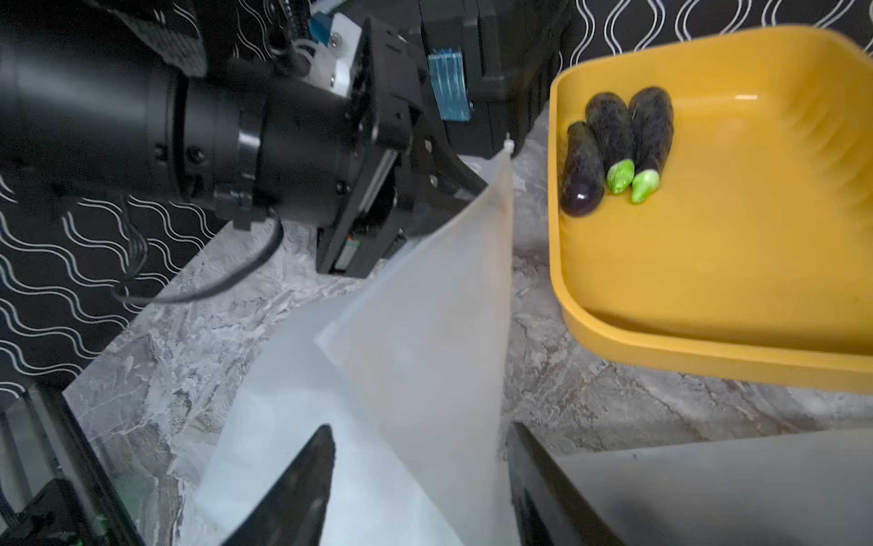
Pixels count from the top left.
Is the robot hand farther right than the eggplant near (607, 118)? no
Down or up: in the picture, where is the bright green cap near (647, 180) compared with the yellow tray near (719, 279)? up
Is the gripper to the left or right of the bright green cap near (647, 180) in the image? left
From the camera's view, is the gripper positioned to the right of the yellow tray near (719, 279)? no
In the image, does the yellow tray near (719, 279) appear up or down from the eggplant near (607, 118)? down
